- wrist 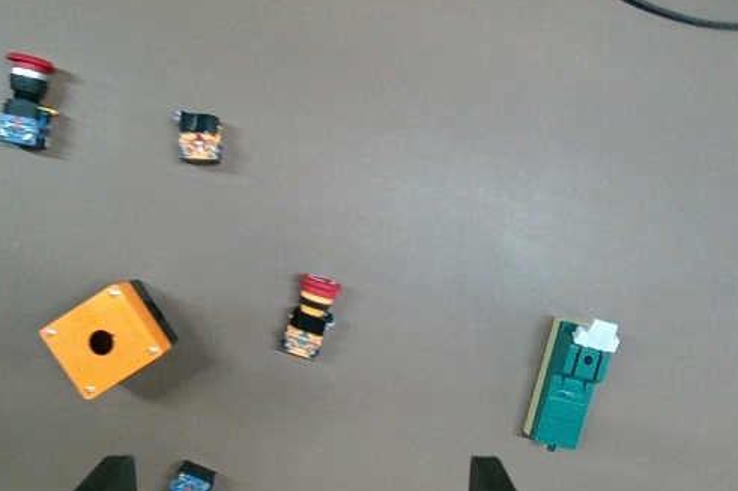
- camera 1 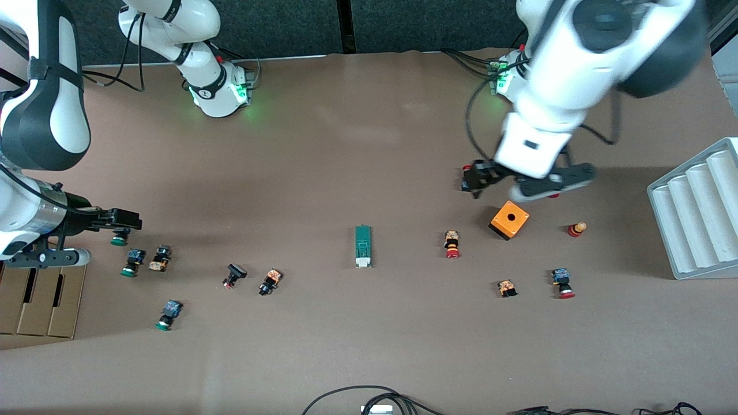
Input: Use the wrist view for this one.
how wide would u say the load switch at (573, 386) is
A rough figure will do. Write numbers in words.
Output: Two inches
